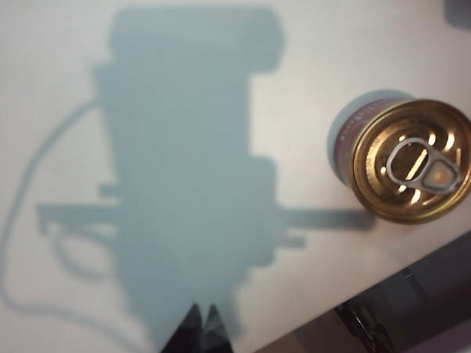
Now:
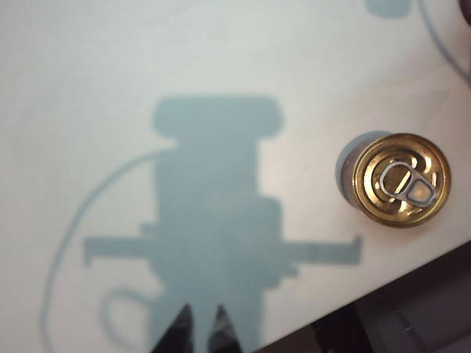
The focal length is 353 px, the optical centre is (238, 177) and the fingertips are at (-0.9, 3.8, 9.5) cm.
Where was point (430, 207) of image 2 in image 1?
[453, 194]
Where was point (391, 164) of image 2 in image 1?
[402, 142]
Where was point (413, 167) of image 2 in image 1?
[431, 144]
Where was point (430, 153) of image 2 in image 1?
[456, 124]
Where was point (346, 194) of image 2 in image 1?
[343, 178]
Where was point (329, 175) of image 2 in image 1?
[320, 151]
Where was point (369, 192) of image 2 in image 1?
[372, 180]
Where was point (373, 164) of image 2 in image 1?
[379, 142]
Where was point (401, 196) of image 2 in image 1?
[415, 183]
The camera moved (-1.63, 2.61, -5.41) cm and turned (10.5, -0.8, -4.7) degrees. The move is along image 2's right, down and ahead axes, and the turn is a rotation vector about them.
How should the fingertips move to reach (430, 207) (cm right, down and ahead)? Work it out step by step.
Match in image 1: (453, 194)
Lens distortion: small
Without the rotation = (453, 194) rotated by (-10.5, 0.8, 4.7) degrees = (462, 279)
Shift in y = 279 - 207 = 72 px
Pixels from centre = 279 - 177 = 102 px
Depth = (focal length · move down - pixels from centre · move ahead) / shift = (353 · 2.61 - 102 · (-5.41)) / 72 = (921.33 - (-551.82)) / 72 = 1473.15 / 72 = 20.5 cm
Right of the camera = (x - centre x) · depth / focal length = (430 - 238) · 20.5 / 353 = 11.2 cm
Down from the camera = (y - centre y) · depth / focal length = (207 - 177) · 20.5 / 353 = 1.7 cm
Offset = (right, down, depth) - fingertips = (11.2, 1.7, 20.5) - (-0.9, 3.8, 9.5) = (12.1, -2.1, 11.0) cm
Between the fingers? no
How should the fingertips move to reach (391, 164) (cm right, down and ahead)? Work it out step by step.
Match in image 1: (402, 142)
Lens distortion: small
Without the rotation = (402, 142) rotated by (-10.5, 0.8, 4.7) degrees = (408, 221)
Shift in y = 221 - 164 = 57 px
Pixels from centre = 221 - 177 = 44 px
Depth = (focal length · move down - pixels from centre · move ahead) / shift = (353 · 2.61 - 44 · (-5.41)) / 57 = (921.33 - (-238.04)) / 57 = 1159.37 / 57 = 20.3 cm
Right of the camera = (x - centre x) · depth / focal length = (391 - 238) · 20.3 / 353 = 8.8 cm
Down from the camera = (y - centre y) · depth / focal length = (164 - 177) · 20.3 / 353 = -0.7 cm
Offset = (right, down, depth) - fingertips = (8.8, -0.7, 20.3) - (-0.9, 3.8, 9.5) = (9.7, -4.5, 10.8) cm
Between the fingers? no
